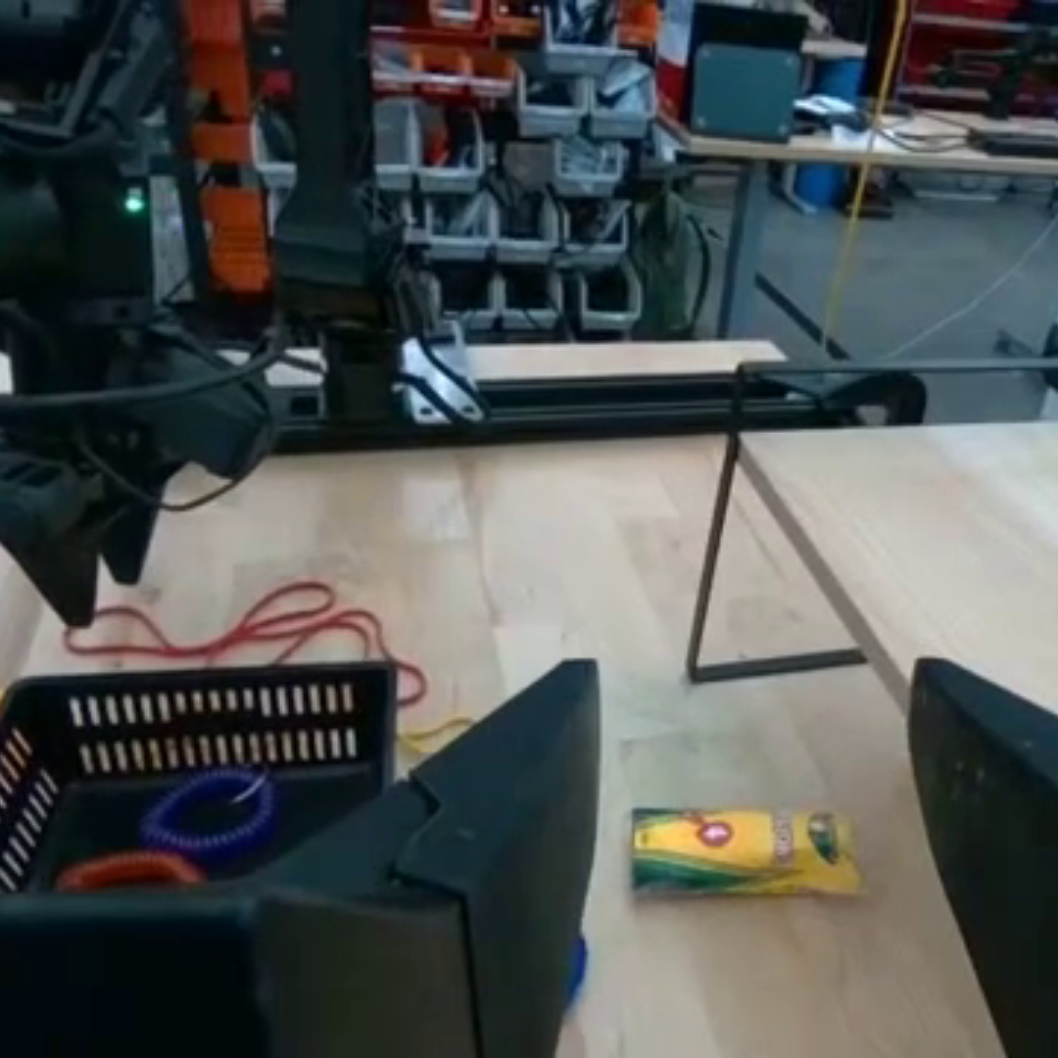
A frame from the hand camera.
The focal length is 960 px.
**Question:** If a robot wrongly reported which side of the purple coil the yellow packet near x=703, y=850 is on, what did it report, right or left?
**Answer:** left

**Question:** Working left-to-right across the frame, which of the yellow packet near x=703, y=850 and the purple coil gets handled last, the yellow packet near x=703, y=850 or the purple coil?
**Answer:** the yellow packet

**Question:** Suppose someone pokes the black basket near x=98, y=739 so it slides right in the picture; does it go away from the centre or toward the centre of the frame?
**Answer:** toward the centre

